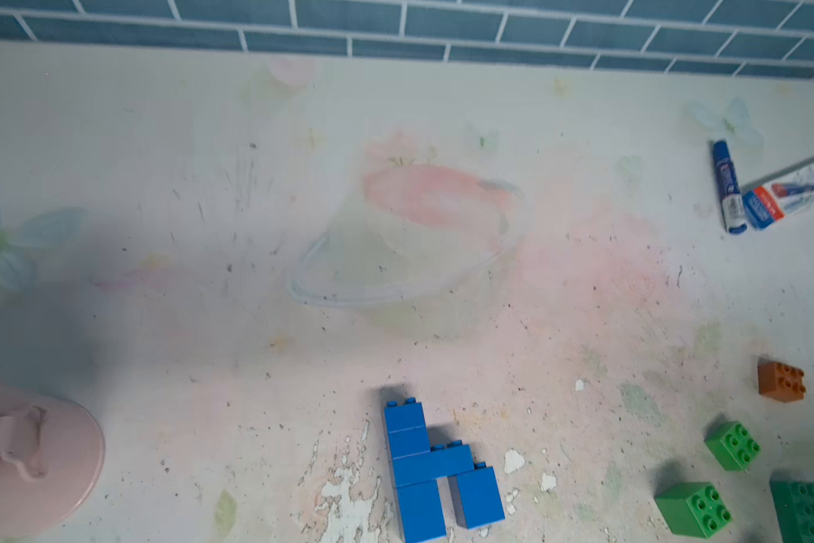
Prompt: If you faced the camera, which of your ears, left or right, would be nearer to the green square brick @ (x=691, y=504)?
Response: left

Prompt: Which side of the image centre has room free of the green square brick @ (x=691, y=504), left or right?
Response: left

